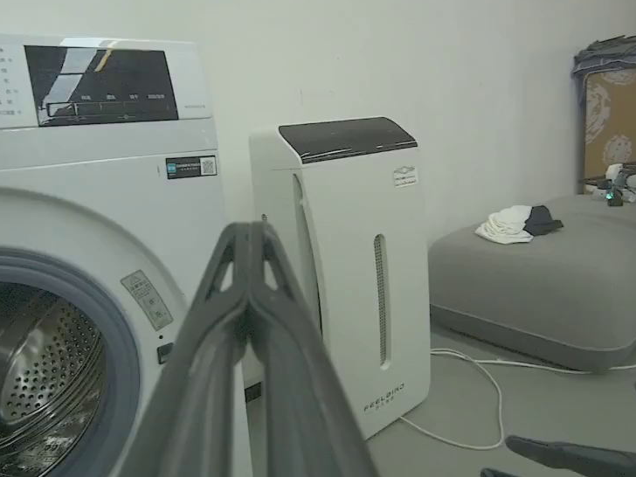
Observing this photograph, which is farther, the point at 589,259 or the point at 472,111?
the point at 472,111

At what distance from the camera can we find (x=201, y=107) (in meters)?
0.50

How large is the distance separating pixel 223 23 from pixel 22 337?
81.6cm

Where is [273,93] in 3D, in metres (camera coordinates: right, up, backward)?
(-0.119, 0.384, -1.101)

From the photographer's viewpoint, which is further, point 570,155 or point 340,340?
point 570,155

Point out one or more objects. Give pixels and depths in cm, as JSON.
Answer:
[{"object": "plain pale wall", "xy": [366, 3], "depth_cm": 124.3}, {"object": "grey cushion", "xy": [567, 282], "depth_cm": 124.5}]

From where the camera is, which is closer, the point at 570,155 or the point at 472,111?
the point at 472,111

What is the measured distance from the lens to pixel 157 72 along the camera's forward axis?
1.542 ft

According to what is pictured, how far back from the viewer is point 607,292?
119.4cm

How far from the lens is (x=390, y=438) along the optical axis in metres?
1.09

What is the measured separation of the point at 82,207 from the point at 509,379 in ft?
4.13

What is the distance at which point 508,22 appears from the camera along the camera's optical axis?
5.435 ft

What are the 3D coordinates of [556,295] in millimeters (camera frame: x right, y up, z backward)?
(649, -156, -1273)

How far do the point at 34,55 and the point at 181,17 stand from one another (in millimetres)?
623

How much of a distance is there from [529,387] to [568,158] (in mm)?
1219

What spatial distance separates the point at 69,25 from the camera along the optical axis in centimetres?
76.9

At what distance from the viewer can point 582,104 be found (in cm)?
201.2

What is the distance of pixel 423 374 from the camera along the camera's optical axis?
3.859 feet
